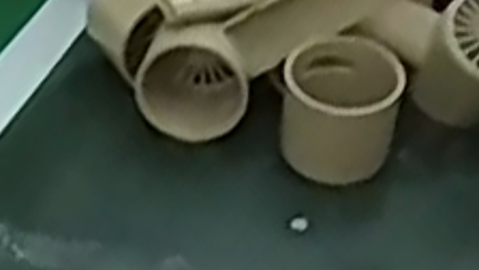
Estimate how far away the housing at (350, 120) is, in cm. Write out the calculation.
Opposite edges: (343, 34), (343, 186)
True size ≈ 7.6 cm
Size in the image = 186 - 34 = 152 px
Focal length ≈ 1240 px
Distance from the camera = focal length * true size / size in the image = 1240 * 7.6 / 152 = 62.0 cm
